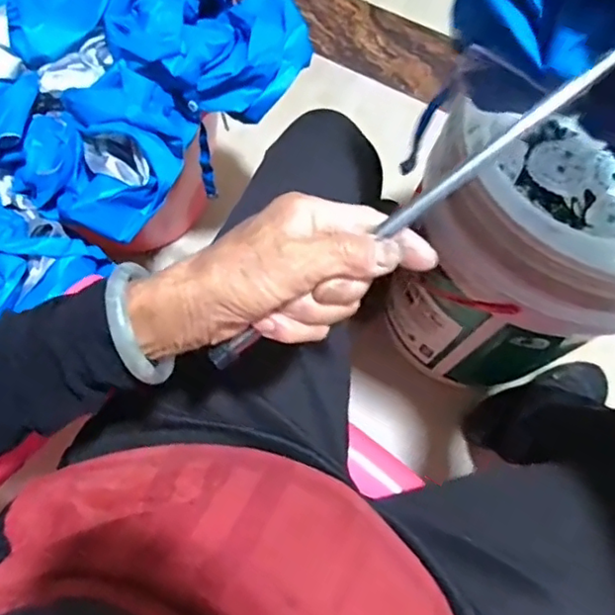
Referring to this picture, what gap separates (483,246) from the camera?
650mm

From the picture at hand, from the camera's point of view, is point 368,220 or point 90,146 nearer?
point 368,220

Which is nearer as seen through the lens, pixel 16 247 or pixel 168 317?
pixel 168 317

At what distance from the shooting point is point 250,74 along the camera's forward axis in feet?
1.97

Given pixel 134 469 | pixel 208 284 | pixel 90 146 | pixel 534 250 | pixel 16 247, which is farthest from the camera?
pixel 534 250

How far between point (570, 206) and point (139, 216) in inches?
18.65

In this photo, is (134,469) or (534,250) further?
(534,250)

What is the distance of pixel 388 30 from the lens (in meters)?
1.20

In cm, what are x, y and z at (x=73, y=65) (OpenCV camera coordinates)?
(-24.7, -25.5, 58.6)

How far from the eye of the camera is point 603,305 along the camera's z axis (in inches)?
24.84

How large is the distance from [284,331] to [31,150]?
357 millimetres

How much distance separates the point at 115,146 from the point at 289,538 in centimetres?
41.6

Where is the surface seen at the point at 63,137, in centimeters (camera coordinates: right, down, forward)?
(-23.1, -16.1, 53.0)

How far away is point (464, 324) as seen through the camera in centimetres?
78.4

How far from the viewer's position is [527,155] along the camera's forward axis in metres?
0.71

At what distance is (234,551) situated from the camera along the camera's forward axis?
1.031ft

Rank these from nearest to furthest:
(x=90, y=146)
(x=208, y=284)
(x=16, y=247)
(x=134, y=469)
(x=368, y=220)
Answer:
(x=208, y=284), (x=368, y=220), (x=134, y=469), (x=16, y=247), (x=90, y=146)

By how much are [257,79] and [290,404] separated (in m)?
0.35

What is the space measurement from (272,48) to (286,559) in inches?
19.65

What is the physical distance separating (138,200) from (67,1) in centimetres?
23.5

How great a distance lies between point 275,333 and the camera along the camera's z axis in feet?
1.07

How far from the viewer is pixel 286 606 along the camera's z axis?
30.4 centimetres

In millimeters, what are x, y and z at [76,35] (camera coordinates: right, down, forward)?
(-237, -281, 570)
